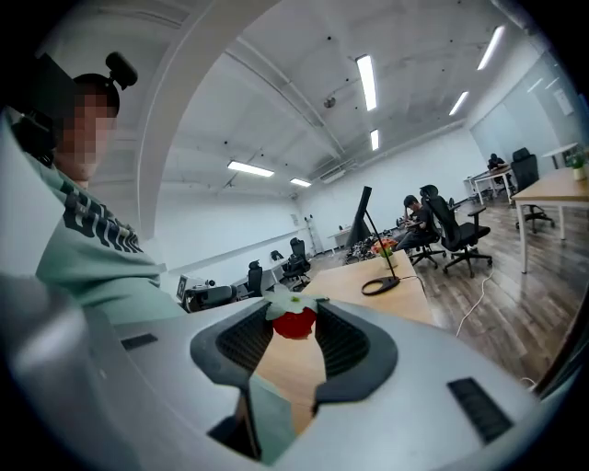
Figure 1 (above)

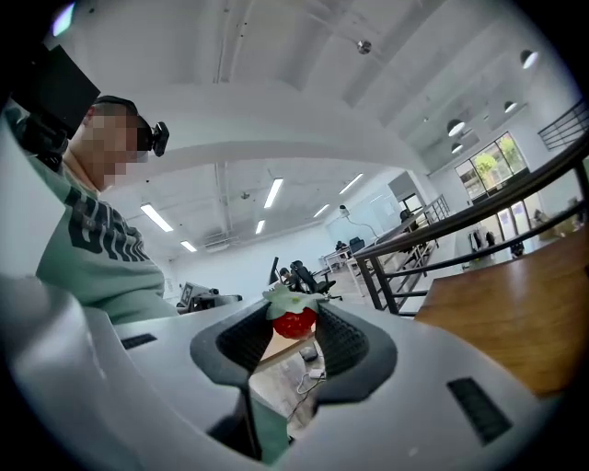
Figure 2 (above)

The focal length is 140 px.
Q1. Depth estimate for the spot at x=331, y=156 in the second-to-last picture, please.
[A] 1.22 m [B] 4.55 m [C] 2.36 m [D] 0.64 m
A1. [B]

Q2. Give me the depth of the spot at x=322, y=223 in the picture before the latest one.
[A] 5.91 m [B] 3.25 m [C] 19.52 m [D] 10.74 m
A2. [A]

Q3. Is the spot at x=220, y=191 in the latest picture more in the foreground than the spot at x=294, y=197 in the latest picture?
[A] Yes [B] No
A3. [A]

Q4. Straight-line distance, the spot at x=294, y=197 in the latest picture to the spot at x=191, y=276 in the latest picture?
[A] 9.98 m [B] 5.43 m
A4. [B]

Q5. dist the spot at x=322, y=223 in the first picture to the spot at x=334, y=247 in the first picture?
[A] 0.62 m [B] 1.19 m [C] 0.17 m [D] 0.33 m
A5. [B]

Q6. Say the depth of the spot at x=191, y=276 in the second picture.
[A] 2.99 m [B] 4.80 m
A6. [B]

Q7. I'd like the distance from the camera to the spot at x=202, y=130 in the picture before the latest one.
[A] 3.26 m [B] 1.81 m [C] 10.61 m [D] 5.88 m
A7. [B]

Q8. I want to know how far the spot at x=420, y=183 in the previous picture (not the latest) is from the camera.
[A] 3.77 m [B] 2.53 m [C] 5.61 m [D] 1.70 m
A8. [A]

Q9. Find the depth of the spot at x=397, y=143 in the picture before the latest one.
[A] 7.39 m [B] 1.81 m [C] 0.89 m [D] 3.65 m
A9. [D]

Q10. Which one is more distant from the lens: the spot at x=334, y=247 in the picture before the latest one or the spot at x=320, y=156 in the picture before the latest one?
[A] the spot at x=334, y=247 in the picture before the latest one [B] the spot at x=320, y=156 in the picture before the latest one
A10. [A]

